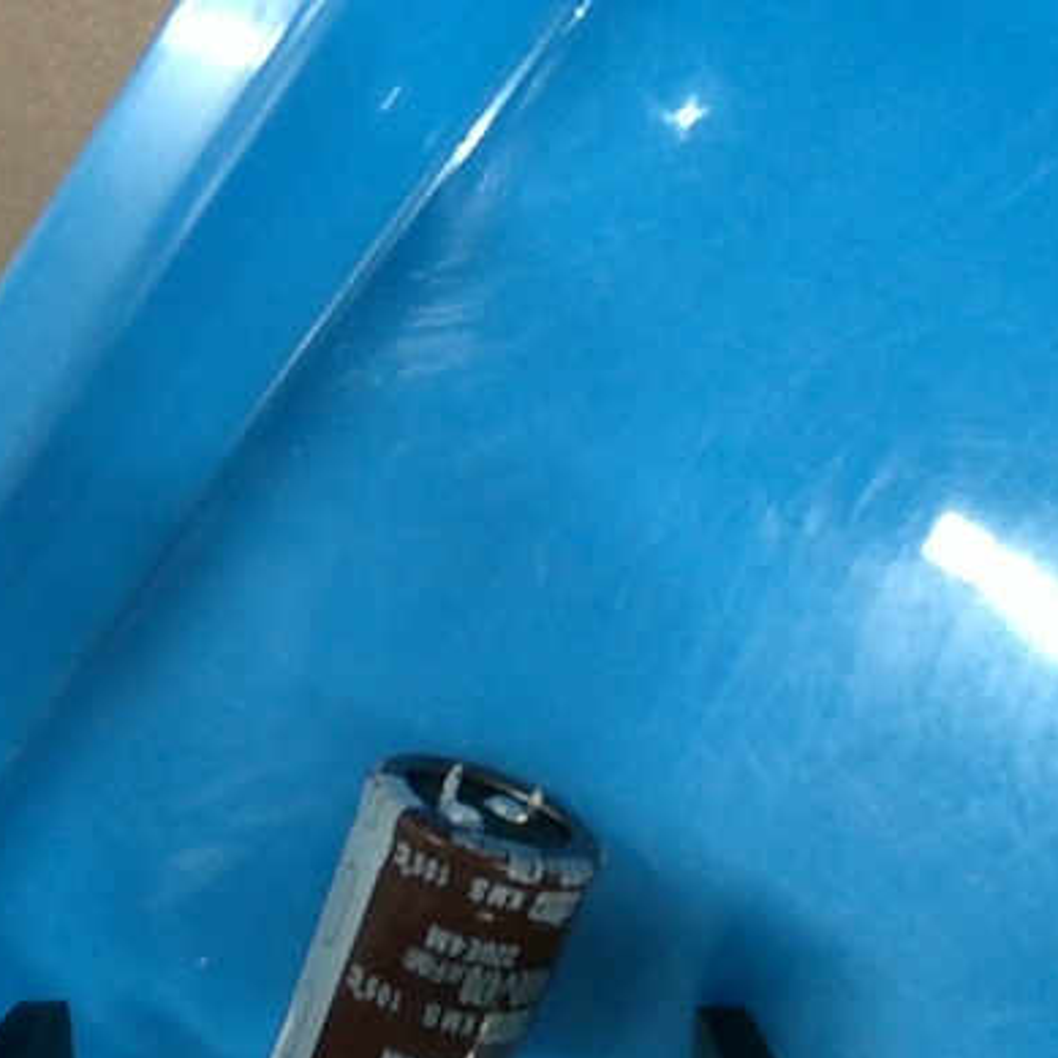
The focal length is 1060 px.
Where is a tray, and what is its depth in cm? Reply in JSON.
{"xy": [792, 409], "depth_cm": 12.9}
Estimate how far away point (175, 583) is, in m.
0.145
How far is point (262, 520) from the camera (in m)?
0.141
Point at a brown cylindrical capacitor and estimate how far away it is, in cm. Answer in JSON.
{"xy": [444, 980], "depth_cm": 12.2}
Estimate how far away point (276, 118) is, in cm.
10.7
